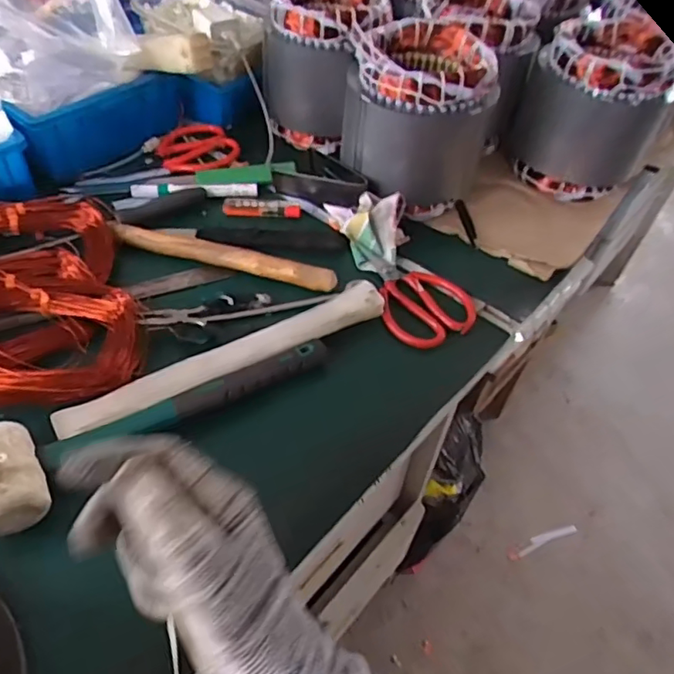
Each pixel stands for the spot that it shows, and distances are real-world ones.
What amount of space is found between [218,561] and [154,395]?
0.820 feet

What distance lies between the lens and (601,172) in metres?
0.677

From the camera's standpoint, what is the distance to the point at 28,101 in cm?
62.1

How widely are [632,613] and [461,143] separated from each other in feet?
3.339

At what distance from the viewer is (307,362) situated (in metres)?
0.503

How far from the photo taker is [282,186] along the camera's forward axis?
0.705 meters

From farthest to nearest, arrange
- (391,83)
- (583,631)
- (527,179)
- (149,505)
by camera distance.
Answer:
(583,631), (527,179), (391,83), (149,505)

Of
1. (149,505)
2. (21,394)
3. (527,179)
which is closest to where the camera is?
(149,505)

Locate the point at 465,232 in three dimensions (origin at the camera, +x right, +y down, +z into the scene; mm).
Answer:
(142, -115, 649)

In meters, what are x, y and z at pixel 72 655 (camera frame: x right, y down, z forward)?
(-0.182, 0.219, 0.390)

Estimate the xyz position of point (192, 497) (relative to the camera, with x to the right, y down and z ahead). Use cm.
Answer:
(-6.5, 7.3, 25.9)

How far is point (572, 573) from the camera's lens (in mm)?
1132

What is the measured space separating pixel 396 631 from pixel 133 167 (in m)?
0.920

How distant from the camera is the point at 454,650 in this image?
3.575 ft

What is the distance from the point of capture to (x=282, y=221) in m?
0.644

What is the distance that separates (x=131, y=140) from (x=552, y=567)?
1.050m

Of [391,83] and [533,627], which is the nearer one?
[391,83]

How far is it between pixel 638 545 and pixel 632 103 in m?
1.006

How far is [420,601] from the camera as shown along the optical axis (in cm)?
110.4

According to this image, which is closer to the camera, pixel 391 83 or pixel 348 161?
pixel 391 83

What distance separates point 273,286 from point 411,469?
14.04 inches

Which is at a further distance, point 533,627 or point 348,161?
point 533,627

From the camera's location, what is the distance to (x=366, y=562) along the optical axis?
0.772 meters
